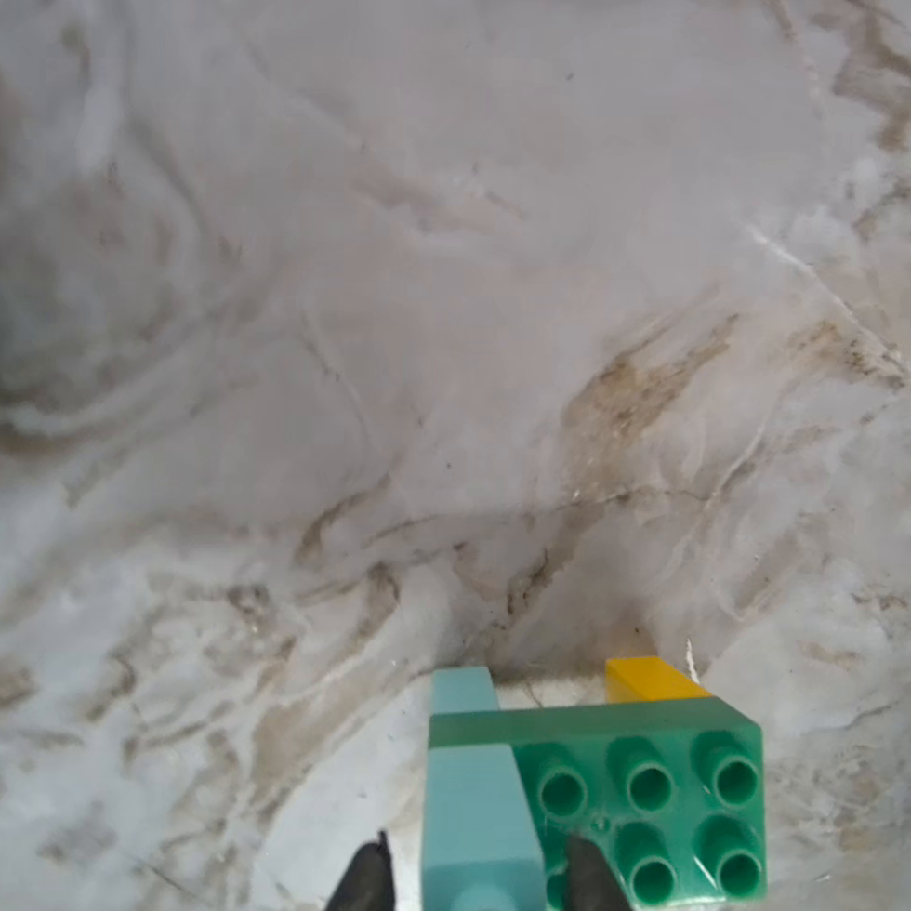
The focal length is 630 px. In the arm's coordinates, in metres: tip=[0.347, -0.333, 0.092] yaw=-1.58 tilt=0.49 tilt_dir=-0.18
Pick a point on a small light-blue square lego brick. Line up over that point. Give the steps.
Small light-blue square lego brick: at (483, 851)
Going straight down, the gripper lands at: (483, 873)
Error right in the image ≈ -0.002 m
Error up in the image ≈ 0.012 m
Image right, in the arm's axes = (cos(yaw), sin(yaw)) = (cos(-1.58), sin(-1.58)) = (-0.009, -1.000)
Image up, in the arm's axes = (-sin(yaw), cos(yaw)) = (1.000, -0.009)
Move = error right × image right + error up × image up = -0.002 × (-0.009, -1.000) + 0.012 × (1.000, -0.009) = (0.012, 0.002) m
New position = tip + move = (0.347, -0.333) + (0.012, 0.002) = (0.359, -0.331) m
Distance to move = √(0.012² + 0.002²) = 0.012 m
Already lined up (within 0.02 m)? 0.012 < 0.02, so yes
